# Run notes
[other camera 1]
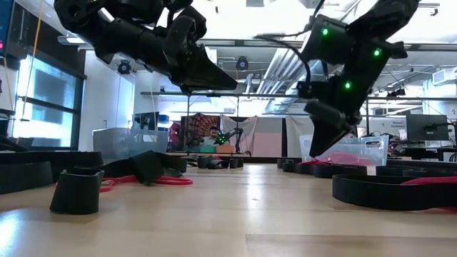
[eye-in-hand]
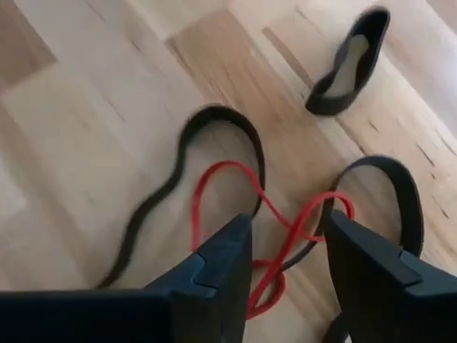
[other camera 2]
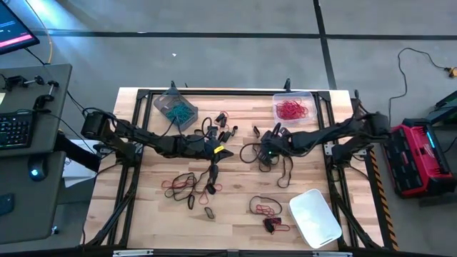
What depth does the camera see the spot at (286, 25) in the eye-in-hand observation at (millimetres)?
157 millimeters.
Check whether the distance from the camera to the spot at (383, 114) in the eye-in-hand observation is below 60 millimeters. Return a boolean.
False
